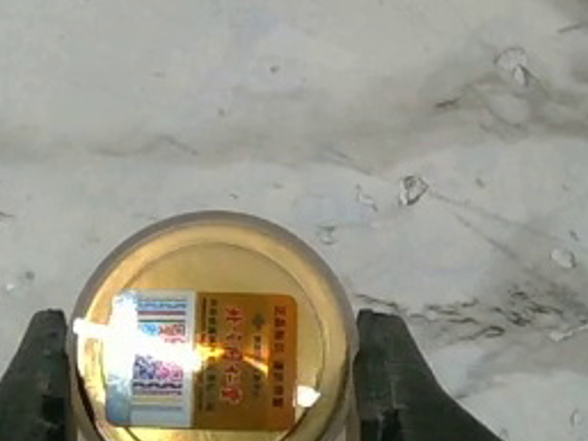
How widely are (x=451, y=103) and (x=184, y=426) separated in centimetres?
14.4

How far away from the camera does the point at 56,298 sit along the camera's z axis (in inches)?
8.46

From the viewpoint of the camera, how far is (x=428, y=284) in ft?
0.730

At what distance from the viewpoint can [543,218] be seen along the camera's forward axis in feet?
0.752

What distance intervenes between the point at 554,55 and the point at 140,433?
16.9cm

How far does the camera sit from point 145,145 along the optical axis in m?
0.226

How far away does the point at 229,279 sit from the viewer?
120 millimetres

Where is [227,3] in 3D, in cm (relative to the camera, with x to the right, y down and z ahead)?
(-1.8, -5.7, 23.7)

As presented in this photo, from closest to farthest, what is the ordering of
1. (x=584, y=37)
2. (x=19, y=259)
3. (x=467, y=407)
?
1. (x=467, y=407)
2. (x=19, y=259)
3. (x=584, y=37)

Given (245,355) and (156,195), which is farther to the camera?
(156,195)

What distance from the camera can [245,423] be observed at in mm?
115

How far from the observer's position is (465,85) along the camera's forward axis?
0.236m

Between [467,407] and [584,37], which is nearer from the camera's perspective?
[467,407]

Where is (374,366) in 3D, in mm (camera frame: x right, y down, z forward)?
(11, 20, 121)

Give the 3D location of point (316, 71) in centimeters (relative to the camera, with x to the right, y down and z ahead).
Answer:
(0.6, -3.9, 23.4)

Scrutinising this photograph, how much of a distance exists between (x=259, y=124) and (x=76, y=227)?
2.06 inches

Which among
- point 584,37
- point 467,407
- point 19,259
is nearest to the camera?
point 467,407

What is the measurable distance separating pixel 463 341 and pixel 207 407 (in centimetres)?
11.7

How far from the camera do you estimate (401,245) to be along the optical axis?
0.225 m

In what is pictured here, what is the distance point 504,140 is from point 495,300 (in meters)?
0.042

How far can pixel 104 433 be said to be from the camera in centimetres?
11.6

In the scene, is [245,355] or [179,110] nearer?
[245,355]

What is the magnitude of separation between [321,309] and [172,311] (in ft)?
0.064
